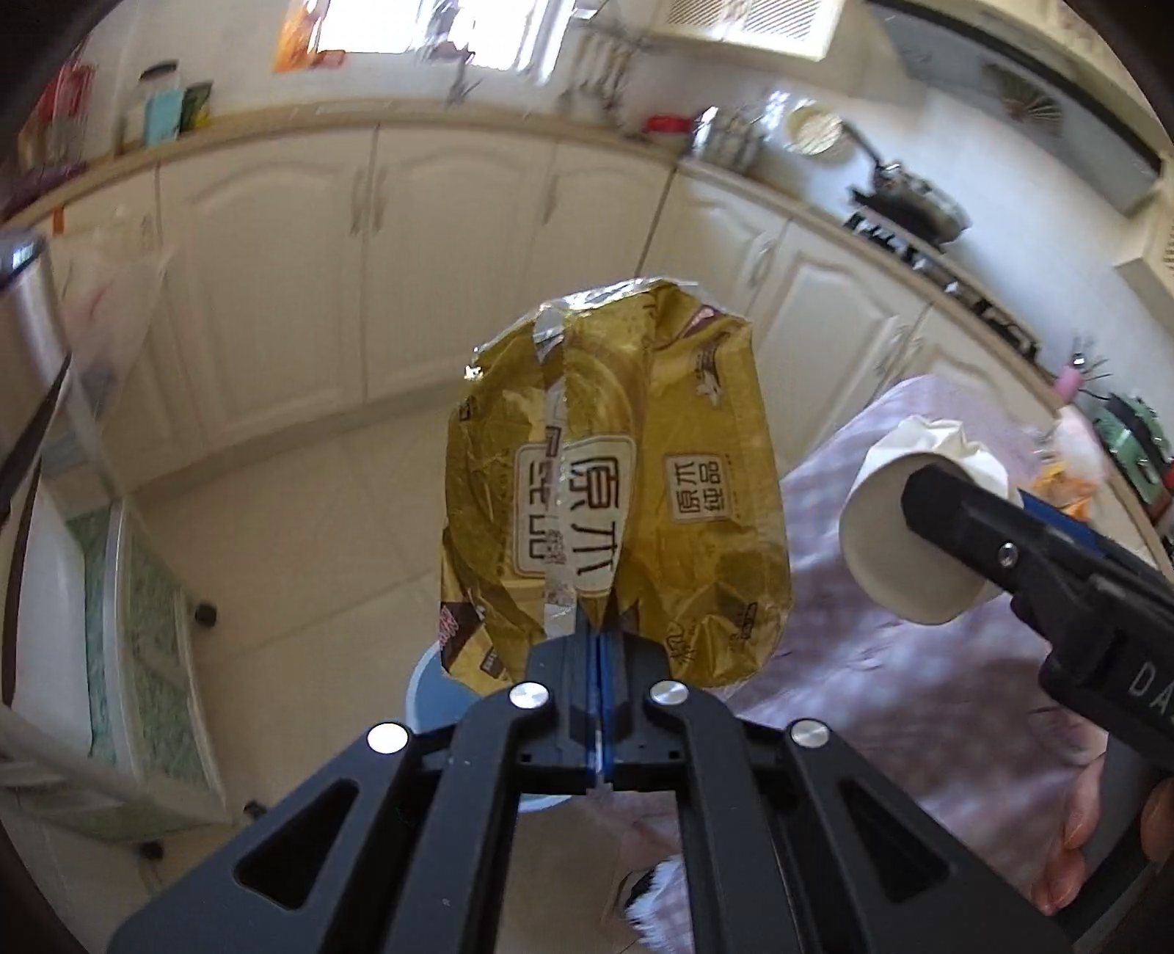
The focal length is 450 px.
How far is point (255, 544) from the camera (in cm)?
76.2
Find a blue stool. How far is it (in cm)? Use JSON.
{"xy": [438, 700], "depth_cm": 51.4}
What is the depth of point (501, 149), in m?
0.752
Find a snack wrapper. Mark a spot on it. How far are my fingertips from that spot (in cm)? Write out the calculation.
Where the fingertips would meet: pixel (590, 608), depth ≈ 13.1 cm
Snack wrapper: pixel (609, 472), depth ≈ 11.4 cm
Ahead = object depth - fingertip depth = 11.4 - 13.1 = -1.7 cm
Right of the fingertips ≈ 0.5 cm
Down from the fingertips ≈ -3.9 cm
Total distance = √(ahead² + right² + down²) = √((-1.7)² + 0.5² + (-3.9)²) = 4.3 cm
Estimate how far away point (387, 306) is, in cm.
87.9
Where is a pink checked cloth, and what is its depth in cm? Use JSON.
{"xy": [947, 710], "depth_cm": 15.3}
